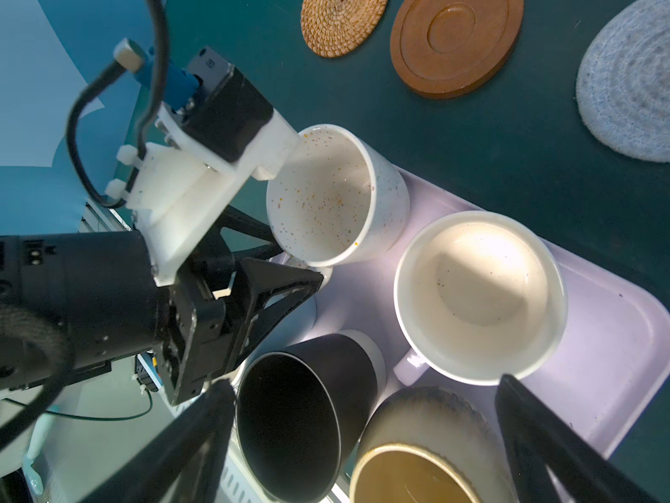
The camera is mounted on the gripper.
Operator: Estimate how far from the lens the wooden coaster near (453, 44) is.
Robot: About 228 mm.
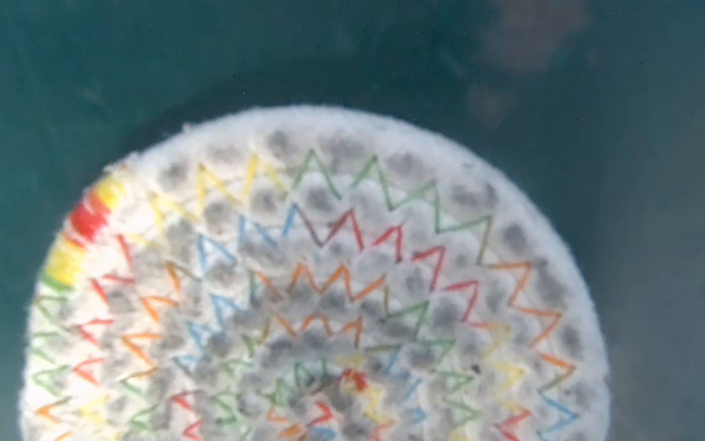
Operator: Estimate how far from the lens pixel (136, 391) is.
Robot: About 97 mm.
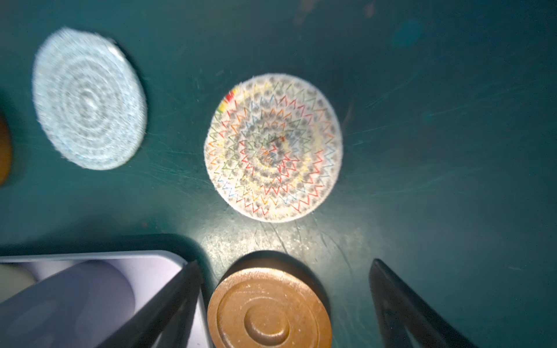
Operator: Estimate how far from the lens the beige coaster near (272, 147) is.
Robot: About 153 mm.
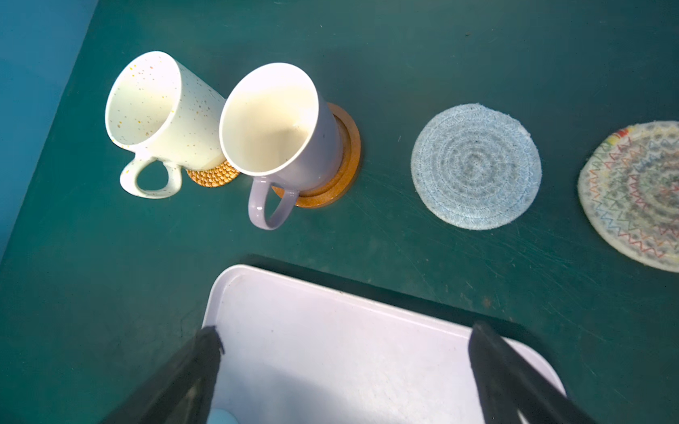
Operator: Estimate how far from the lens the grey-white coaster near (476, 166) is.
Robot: About 243 mm.
